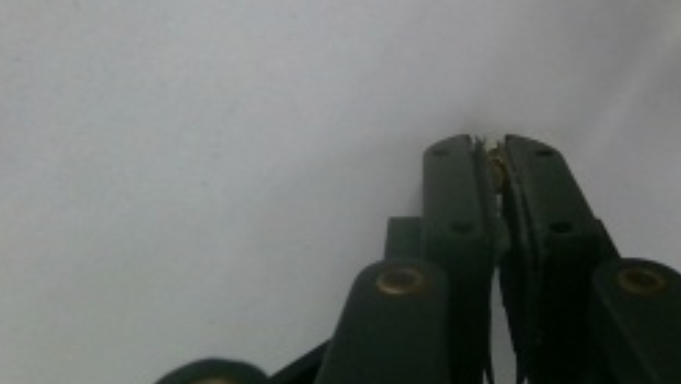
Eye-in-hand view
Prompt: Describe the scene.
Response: A dark robotic gripper reaches in from the bottom right, with its two fingers nearly closed. Something small and brownish-gold shows between the fingertips. The background is a plain, pale grey-white surface.

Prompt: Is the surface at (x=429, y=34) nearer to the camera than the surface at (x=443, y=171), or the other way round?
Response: the surface at (x=443, y=171)

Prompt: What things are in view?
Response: A dark gripper, a small brownish-gold item, a pale surface

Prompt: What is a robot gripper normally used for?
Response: It is used to grasp, hold and move objects.

